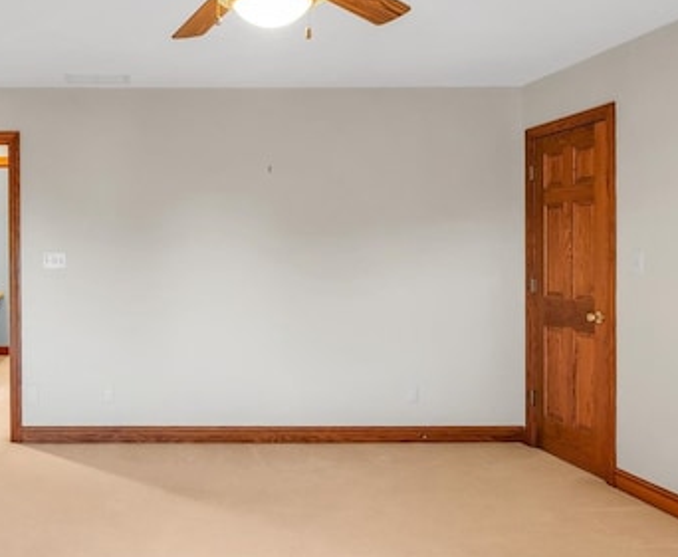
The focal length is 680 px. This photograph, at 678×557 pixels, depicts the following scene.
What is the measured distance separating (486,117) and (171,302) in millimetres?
2598

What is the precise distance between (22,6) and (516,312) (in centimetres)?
368

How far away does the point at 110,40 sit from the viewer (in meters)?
3.51

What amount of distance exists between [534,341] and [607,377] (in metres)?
0.81

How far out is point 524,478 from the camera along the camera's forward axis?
4196 mm

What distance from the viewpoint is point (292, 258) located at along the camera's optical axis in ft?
15.8

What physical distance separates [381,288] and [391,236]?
37 centimetres

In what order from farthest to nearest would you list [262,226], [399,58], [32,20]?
[262,226], [399,58], [32,20]

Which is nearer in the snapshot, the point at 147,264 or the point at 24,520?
the point at 24,520

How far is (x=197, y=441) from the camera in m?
4.75

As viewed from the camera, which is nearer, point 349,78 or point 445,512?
point 445,512

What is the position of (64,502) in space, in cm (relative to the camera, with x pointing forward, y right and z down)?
(360, -146, 118)

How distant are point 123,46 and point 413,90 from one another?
6.93ft

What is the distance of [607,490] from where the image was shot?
158 inches

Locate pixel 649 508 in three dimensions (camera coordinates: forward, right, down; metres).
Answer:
(3.75, 1.59, 1.18)

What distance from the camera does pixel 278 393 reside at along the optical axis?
15.9ft

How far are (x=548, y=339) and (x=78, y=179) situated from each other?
3423 mm

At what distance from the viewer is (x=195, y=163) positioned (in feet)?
15.5

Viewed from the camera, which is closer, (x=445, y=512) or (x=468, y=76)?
(x=445, y=512)

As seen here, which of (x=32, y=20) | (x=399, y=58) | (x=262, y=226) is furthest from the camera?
(x=262, y=226)

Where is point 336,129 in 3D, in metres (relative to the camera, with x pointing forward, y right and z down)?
(4.82, -0.03, -1.07)

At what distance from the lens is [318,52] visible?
3.88 meters

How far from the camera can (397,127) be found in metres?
4.86
